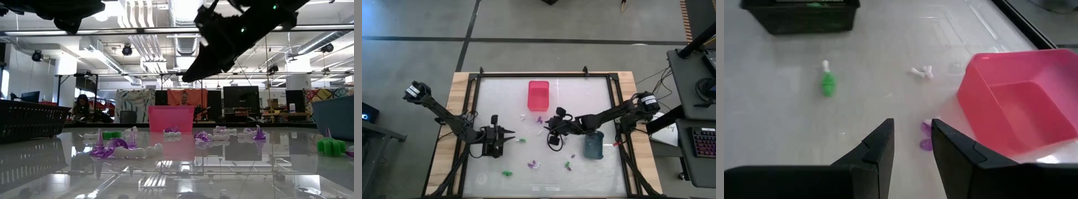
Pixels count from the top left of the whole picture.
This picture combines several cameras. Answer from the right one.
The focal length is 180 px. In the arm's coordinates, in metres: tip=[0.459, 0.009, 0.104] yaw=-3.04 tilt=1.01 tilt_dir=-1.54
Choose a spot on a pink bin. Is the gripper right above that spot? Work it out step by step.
Pink bin: pixel (1017, 105)
Where the gripper would land: (898, 175)
Error right in the picture ≈ 0.185 m
Error up in the picture ≈ 0.109 m
Picture right, in the arm's axes = (cos(yaw), sin(yaw)) = (cos(-3.04), sin(-3.04)) = (-0.995, -0.101)
Picture up, in the arm's axes = (-sin(yaw), cos(yaw)) = (0.101, -0.995)
Move = error right × picture right + error up × picture up = 0.185 × (-0.995, -0.101) + 0.109 × (0.101, -0.995) = (-0.173, -0.127) m
Goal = tip + move = (0.459, 0.009) + (-0.173, -0.127) = (0.286, -0.118) m
Distance to move = √((-0.173)² + (-0.127)²) = 0.215 m
Lined up (within 0.02 m)? 0.215 ≥ 0.02, so no
